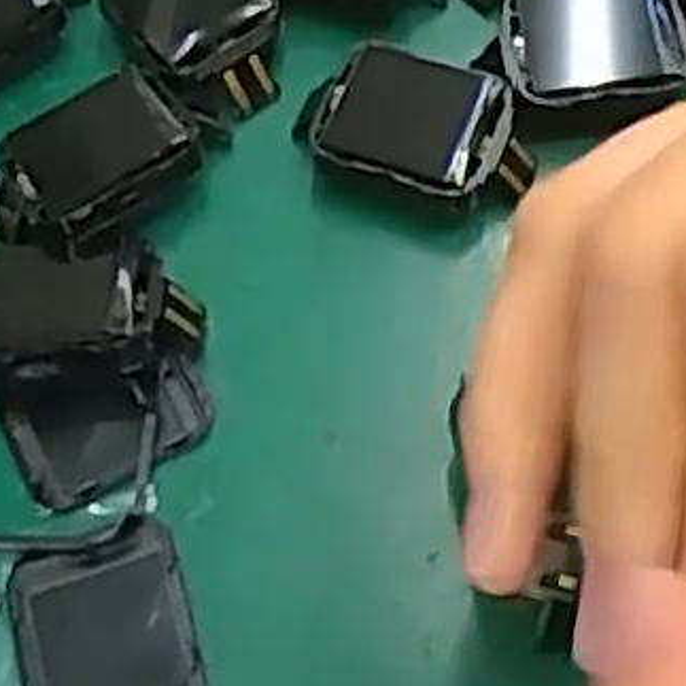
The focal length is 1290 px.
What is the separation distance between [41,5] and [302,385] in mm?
109

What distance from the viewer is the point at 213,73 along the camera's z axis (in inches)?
11.49

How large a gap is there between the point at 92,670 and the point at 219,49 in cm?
13.4

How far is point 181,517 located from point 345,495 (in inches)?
1.30

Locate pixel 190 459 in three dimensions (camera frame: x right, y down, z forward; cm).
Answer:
(-3.1, 2.4, 27.0)

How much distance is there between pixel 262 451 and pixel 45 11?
0.377ft

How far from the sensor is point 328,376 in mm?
278

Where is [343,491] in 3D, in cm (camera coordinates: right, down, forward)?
(0.0, 3.0, 26.8)

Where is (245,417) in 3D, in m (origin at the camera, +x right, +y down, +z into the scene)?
(-0.020, 0.015, 0.274)

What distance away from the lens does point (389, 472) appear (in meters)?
0.270

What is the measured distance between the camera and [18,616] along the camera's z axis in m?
0.258

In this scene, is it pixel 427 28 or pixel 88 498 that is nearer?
pixel 88 498

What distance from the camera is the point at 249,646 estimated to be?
256 mm

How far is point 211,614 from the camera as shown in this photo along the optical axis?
258 mm

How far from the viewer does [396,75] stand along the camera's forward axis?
0.286m

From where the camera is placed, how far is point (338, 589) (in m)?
0.261

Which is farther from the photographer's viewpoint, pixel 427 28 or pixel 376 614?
pixel 427 28

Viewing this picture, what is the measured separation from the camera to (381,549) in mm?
264

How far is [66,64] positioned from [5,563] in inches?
4.74

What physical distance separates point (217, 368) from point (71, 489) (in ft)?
0.125

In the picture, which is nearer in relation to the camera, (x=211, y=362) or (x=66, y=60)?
(x=211, y=362)
